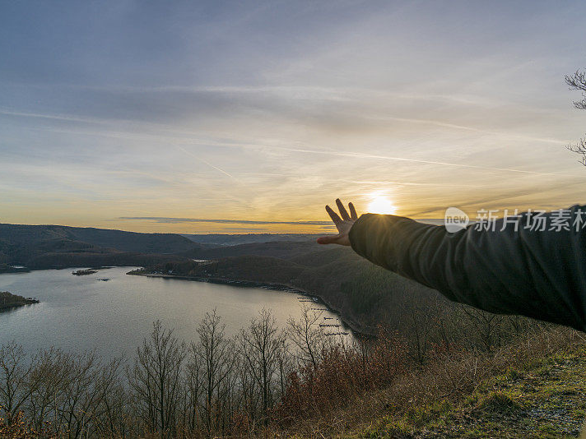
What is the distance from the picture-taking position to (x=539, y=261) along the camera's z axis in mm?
781

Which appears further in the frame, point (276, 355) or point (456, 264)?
point (276, 355)

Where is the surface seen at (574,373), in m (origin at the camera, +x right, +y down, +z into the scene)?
(5.00, 2.75, 5.64)

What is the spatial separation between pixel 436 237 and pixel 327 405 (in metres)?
17.9

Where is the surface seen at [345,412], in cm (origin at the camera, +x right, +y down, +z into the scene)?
(124, 455, 754)

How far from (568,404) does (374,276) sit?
7341cm

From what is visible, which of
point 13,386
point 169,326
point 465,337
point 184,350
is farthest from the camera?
point 169,326

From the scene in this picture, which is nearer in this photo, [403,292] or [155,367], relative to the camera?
[155,367]

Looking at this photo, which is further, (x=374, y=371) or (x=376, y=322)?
(x=376, y=322)

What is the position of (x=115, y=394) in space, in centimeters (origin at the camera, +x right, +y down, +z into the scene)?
(-1719, 1703, 3153)

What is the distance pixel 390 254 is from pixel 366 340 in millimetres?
54769

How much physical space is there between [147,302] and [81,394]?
49.9 m

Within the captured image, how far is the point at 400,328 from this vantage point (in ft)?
154

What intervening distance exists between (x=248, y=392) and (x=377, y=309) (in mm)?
37898

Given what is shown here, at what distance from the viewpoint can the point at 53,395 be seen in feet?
82.6

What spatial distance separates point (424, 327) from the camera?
34567 mm

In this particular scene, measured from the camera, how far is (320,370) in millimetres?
28274

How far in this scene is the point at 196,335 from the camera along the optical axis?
173ft

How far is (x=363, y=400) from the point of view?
8363 millimetres

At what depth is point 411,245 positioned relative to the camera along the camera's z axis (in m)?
1.17

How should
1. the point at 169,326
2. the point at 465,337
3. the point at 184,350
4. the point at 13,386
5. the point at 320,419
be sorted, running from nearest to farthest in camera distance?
the point at 320,419 < the point at 465,337 < the point at 13,386 < the point at 184,350 < the point at 169,326

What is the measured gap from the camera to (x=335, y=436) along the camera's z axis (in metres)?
4.89

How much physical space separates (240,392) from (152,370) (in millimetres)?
10059
